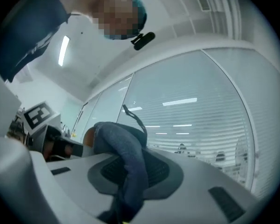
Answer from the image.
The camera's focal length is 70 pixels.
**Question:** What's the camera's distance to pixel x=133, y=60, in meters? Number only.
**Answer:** 1.595

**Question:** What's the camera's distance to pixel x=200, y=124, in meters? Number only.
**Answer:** 0.339

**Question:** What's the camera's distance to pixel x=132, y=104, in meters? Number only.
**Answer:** 0.755

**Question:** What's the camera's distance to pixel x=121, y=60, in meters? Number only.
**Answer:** 1.949

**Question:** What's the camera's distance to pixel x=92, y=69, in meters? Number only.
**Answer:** 2.187

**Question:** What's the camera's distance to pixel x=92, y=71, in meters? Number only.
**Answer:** 2.257

